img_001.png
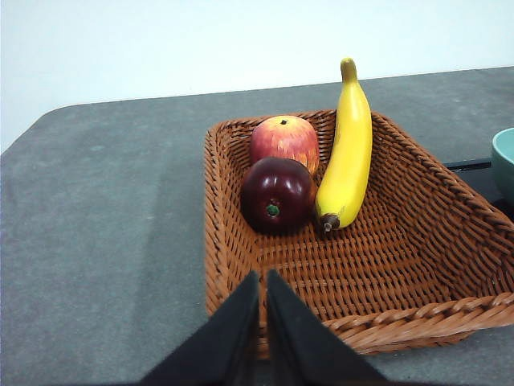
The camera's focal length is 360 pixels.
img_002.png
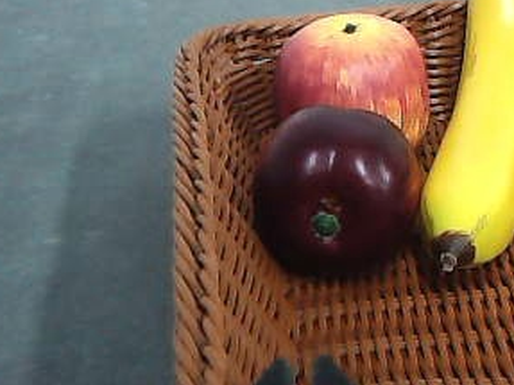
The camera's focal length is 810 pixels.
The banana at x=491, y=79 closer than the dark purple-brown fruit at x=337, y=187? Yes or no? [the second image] no
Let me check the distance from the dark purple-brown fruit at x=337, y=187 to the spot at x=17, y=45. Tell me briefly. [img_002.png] I'd say 356 millimetres.
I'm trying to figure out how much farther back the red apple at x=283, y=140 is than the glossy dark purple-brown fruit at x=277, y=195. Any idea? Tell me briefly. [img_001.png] Close to 52 millimetres.
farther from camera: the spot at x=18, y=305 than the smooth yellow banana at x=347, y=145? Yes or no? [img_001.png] no
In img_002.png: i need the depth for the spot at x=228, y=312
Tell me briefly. Its depth is about 234 millimetres.
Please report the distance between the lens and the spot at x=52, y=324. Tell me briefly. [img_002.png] Close to 322 millimetres.
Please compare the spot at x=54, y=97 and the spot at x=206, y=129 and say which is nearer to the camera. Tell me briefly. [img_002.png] The spot at x=206, y=129 is in front.
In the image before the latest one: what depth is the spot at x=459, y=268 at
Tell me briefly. 252 millimetres, roughly.
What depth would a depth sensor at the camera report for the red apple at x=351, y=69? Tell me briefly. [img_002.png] About 338 millimetres.
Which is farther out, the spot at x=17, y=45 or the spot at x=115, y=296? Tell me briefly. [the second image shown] Farther: the spot at x=17, y=45
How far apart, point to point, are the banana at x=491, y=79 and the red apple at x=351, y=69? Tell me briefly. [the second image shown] About 61 millimetres, straight-line.
